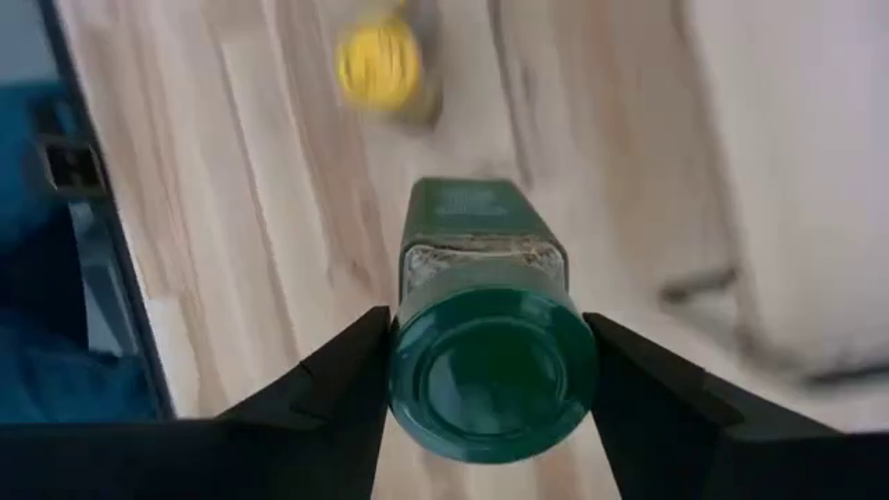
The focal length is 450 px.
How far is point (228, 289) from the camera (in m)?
0.41
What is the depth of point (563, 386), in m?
0.09
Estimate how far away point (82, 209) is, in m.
0.41
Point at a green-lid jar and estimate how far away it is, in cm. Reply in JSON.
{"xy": [492, 368], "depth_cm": 8.9}
